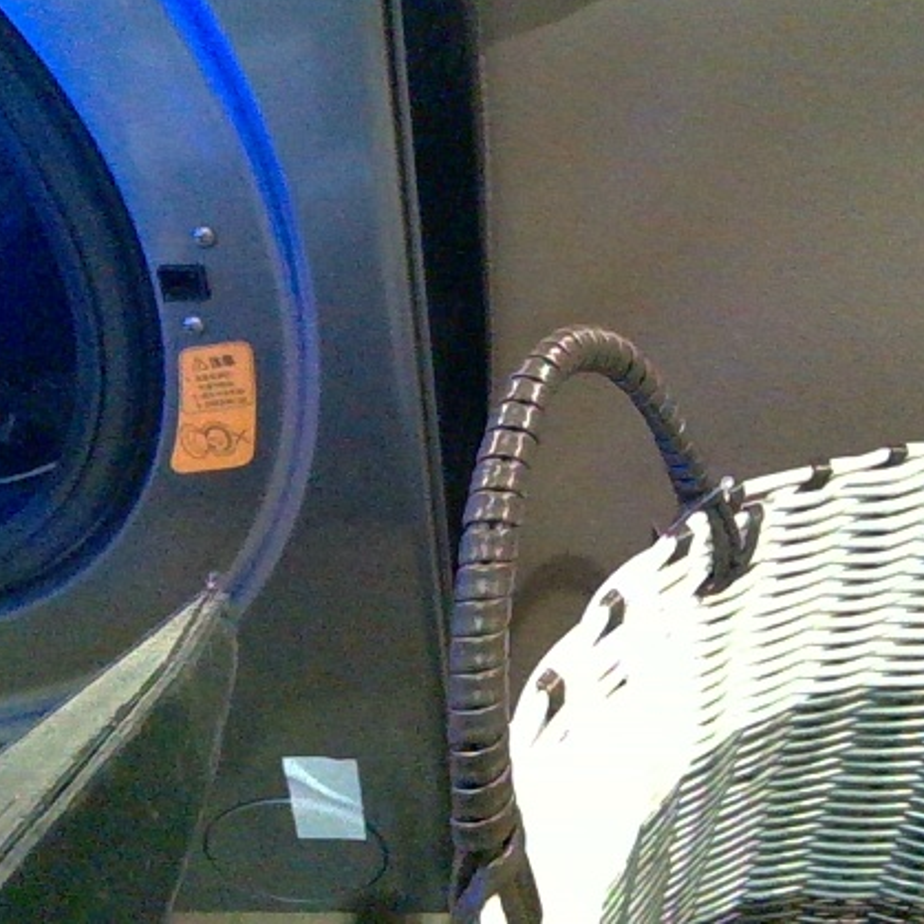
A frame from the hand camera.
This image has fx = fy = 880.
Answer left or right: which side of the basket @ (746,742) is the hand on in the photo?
left

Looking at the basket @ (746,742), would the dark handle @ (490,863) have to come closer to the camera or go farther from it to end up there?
farther

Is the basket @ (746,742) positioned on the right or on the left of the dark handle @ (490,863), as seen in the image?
right

